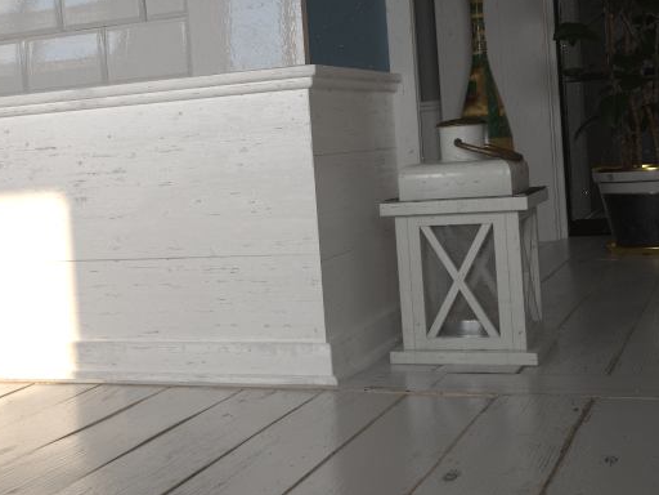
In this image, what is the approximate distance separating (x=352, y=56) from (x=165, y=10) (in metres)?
0.42

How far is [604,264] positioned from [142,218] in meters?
1.95

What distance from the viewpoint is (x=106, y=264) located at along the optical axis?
230 cm

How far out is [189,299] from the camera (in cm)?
224

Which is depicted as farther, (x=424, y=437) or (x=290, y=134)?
(x=290, y=134)

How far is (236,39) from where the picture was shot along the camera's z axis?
213 centimetres

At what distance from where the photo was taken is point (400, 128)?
2643 mm

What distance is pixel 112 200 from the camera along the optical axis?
2280mm

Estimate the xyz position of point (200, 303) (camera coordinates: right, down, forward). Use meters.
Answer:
(-0.25, 0.11, 2.24)

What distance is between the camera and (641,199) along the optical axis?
389 centimetres

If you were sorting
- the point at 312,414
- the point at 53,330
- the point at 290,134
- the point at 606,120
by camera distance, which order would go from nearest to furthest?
the point at 312,414, the point at 290,134, the point at 53,330, the point at 606,120

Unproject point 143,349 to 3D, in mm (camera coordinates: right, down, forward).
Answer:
(-373, 206, 2276)

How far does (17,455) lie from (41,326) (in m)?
0.65

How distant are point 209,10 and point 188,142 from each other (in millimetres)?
259

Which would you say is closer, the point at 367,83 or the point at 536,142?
the point at 367,83

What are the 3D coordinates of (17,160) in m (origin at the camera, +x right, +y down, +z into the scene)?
(-0.66, -0.18, 2.35)

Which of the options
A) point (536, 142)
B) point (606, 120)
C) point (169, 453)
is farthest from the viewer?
point (536, 142)

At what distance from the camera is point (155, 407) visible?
2.05 meters

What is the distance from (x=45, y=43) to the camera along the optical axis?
227cm

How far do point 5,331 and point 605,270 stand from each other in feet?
6.41

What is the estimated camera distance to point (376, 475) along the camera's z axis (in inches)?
61.9

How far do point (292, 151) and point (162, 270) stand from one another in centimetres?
37

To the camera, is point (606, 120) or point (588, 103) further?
point (588, 103)
